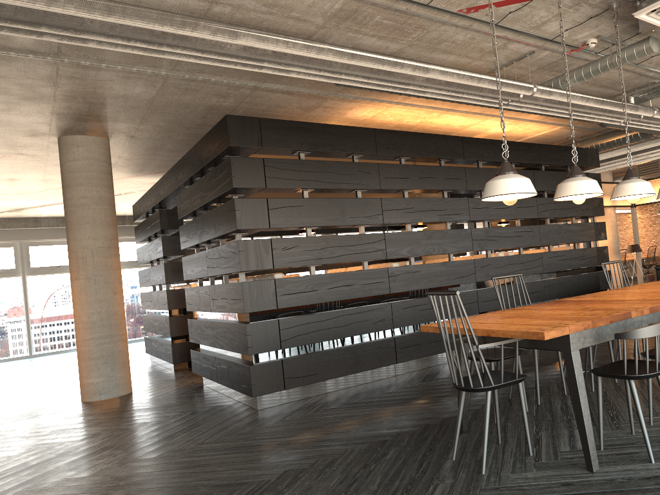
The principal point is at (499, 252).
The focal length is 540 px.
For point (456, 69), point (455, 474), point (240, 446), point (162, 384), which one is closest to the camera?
point (455, 474)

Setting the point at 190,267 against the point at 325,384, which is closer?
the point at 325,384

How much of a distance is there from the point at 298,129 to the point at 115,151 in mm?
3554

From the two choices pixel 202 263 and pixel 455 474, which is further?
pixel 202 263

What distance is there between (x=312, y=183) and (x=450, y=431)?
2.98 metres

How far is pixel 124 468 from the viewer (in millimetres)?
3680

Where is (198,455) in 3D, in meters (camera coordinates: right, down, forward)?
(-2.14, 1.44, 3.81)

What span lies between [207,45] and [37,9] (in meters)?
0.82

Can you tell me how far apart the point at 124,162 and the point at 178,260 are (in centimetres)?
241

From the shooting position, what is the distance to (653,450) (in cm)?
307

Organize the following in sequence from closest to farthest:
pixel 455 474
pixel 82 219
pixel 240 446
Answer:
pixel 455 474
pixel 240 446
pixel 82 219

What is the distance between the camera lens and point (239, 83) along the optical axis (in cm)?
513

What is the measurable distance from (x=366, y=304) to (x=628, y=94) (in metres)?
3.79

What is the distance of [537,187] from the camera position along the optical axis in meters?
7.55

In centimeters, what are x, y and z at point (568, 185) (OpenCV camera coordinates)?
(47, -46, 369)

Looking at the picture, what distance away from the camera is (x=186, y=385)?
661 cm

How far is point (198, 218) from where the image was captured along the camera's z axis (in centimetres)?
595

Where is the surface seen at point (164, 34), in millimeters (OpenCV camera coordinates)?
(-2037, -1321, 3243)

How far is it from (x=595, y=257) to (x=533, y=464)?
217 inches

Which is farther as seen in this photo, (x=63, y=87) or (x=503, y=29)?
(x=63, y=87)

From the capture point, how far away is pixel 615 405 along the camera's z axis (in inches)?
157

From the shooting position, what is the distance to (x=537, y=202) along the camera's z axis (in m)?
7.52

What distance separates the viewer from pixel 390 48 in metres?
4.67
